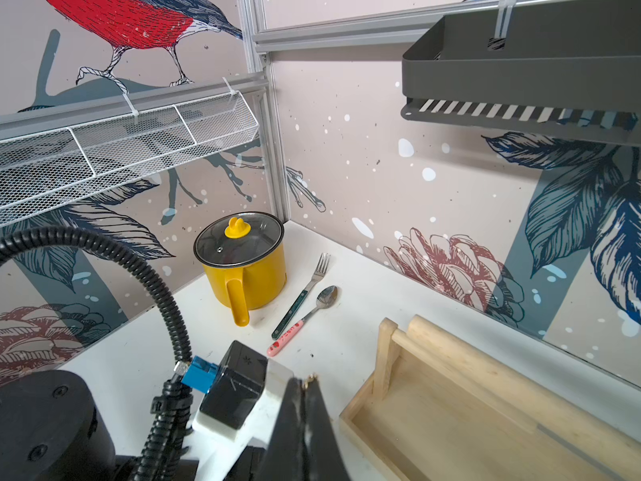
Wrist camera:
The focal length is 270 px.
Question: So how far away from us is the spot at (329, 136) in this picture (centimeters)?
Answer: 60.3

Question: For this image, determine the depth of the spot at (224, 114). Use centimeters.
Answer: 54.8

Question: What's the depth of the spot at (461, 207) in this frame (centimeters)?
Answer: 49.0

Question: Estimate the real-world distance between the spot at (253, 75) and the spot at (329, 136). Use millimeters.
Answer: 203

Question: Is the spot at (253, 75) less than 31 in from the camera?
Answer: yes

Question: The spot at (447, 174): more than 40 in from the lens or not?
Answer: no

